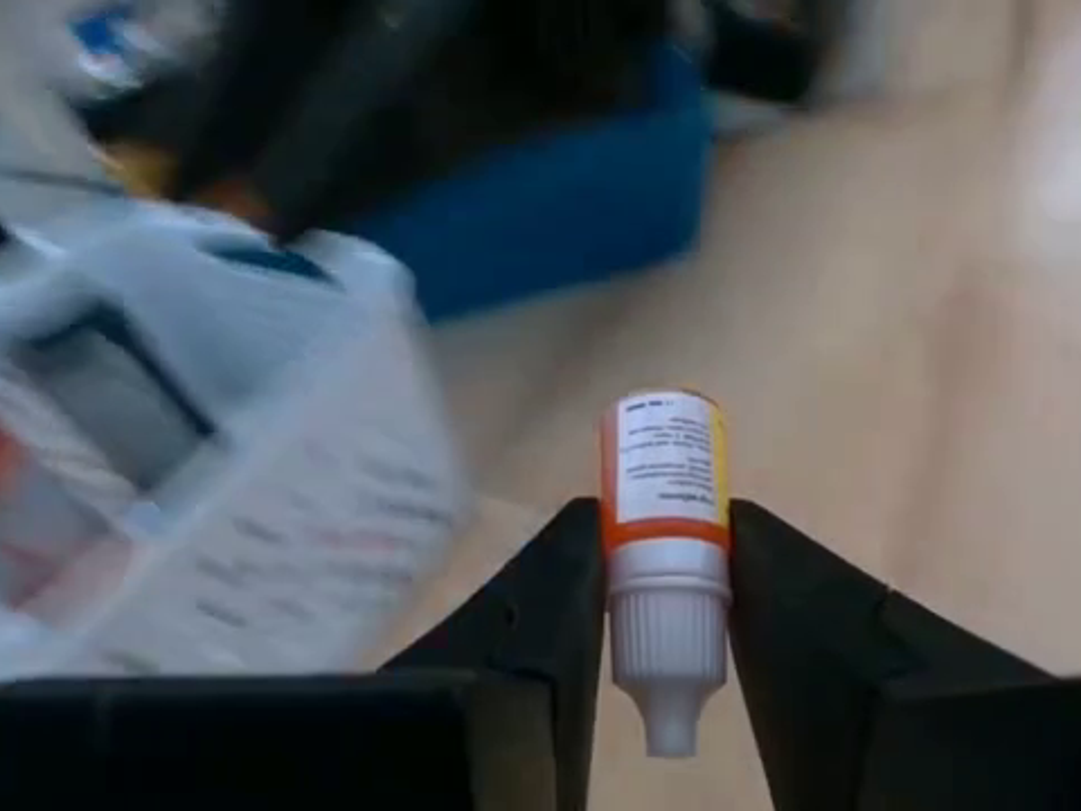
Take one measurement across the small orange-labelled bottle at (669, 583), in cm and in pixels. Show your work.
Physical size ≈ 4.9 cm
Edges: (656, 390), (681, 756)
Size in the image = √((681 − 656)² + (756 − 390)²) = 367 px
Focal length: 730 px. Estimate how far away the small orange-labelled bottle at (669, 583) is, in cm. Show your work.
Depth = focal length × physical size / size in the image = 730 × 4.9 / 367 = 9.7 cm
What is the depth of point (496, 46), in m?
0.152
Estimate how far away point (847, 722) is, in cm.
6.3
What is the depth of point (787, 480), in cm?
22.5
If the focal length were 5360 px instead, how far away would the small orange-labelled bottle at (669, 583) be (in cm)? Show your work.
Depth = focal length × physical size / size in the image = 5360 × 4.9 / 367 = 71.6 cm
